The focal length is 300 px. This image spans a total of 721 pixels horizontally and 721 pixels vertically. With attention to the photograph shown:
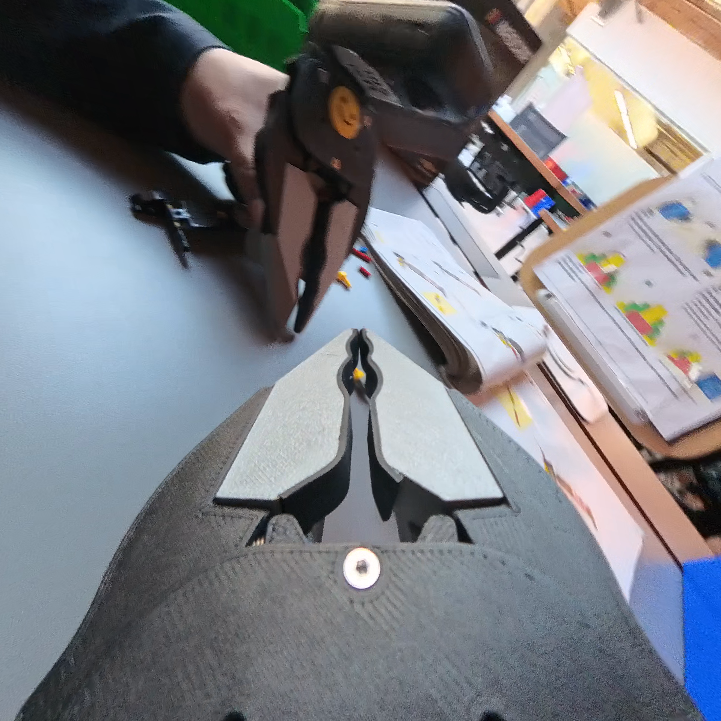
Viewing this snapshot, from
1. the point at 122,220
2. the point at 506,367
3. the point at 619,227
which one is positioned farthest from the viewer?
the point at 619,227

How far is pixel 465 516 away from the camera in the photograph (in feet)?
0.203

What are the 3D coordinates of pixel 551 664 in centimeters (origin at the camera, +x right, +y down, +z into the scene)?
(2.6, 4.1, 4.0)

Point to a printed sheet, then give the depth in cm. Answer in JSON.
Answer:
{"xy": [643, 292], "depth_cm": 40.7}

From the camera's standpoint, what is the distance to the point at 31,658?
9.8 centimetres

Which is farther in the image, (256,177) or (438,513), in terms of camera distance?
(256,177)

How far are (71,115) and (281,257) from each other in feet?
0.622

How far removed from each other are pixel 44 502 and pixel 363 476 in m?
0.152

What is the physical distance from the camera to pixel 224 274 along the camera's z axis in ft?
0.728

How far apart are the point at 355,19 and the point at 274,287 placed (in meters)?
0.144

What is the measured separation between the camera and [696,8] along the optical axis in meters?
4.168

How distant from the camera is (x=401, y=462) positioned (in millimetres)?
72

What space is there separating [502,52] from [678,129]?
22.023 ft

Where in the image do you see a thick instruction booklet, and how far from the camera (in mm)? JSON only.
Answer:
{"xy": [448, 296], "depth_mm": 357}

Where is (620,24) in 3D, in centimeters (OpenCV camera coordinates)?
(410.2, -529.1, 476.5)

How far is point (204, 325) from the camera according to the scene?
192 mm

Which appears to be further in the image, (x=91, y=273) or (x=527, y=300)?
(x=527, y=300)

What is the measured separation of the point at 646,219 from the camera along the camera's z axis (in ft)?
1.348

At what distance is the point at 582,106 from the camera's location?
3472 mm
